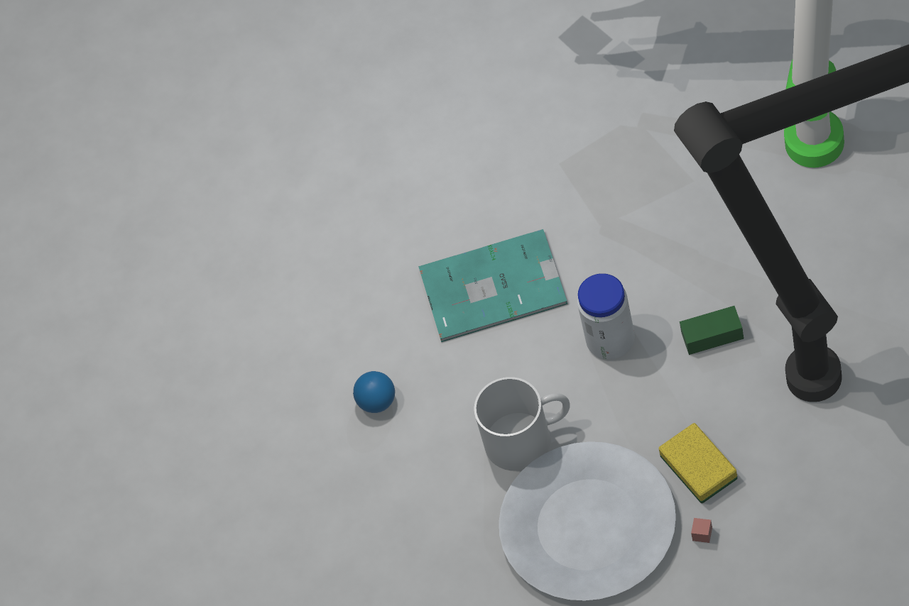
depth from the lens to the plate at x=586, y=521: 431 centimeters
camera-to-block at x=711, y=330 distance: 440 centimeters
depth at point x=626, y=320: 437 centimeters
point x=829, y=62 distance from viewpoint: 443 centimeters
